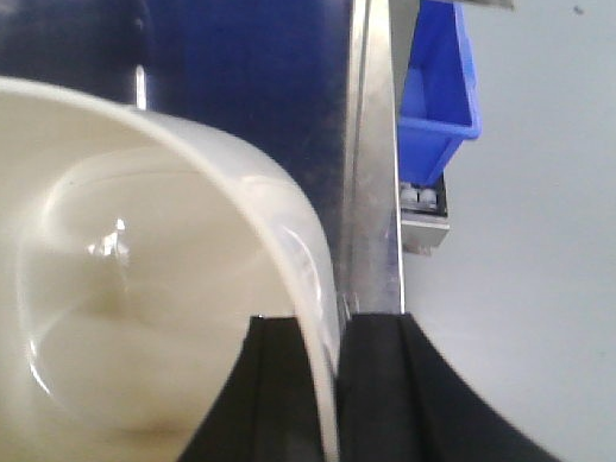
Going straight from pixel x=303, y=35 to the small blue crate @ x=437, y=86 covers 73 cm.
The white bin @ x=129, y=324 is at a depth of 18 cm.
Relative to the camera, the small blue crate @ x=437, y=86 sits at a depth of 111 cm.
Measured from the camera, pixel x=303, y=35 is 44 cm away.
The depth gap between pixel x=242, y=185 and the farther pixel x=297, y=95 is 31 cm.
